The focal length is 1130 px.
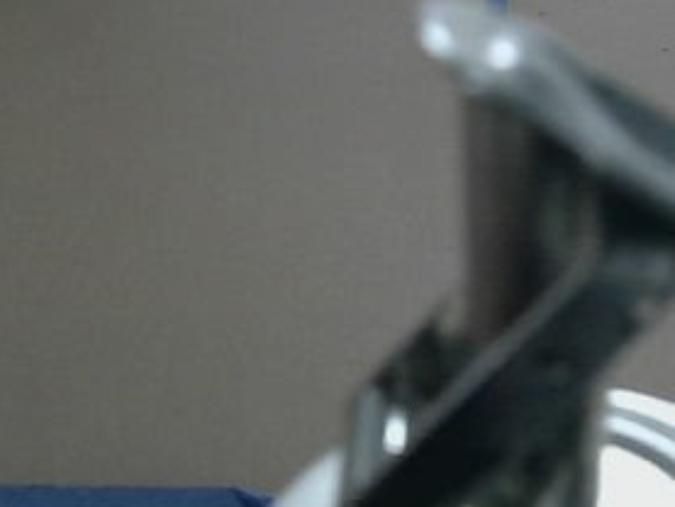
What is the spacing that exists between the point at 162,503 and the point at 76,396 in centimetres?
5.3

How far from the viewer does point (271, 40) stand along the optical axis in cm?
52.7

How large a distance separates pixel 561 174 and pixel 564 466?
0.123 ft

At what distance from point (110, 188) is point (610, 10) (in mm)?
253

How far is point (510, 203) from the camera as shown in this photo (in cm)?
12.5

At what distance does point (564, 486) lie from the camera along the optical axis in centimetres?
13.5

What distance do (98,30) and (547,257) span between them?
449mm

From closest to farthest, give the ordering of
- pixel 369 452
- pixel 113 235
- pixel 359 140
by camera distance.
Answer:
pixel 369 452
pixel 113 235
pixel 359 140

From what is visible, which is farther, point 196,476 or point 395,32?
point 395,32

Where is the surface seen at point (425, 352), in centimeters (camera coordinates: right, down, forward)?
(1.1, 1.3, 14.3)

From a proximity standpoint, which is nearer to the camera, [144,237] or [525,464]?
[525,464]

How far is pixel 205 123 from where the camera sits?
18.52 inches

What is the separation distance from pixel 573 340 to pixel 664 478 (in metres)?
0.05

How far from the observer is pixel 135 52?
1.712 ft

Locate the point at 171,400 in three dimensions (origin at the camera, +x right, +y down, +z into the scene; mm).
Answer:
(-49, 44, 342)

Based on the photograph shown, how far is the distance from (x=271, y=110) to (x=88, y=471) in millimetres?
200

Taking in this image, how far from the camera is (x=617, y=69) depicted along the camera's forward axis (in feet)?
1.61

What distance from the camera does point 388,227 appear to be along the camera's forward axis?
1.333 ft

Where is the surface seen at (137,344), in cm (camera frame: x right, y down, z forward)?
(-6.3, 2.9, 36.3)

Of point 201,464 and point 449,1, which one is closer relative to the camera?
point 201,464

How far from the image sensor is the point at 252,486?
312 mm

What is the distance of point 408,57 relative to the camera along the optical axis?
50.7 centimetres

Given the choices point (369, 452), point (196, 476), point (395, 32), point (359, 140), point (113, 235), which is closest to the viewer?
point (369, 452)
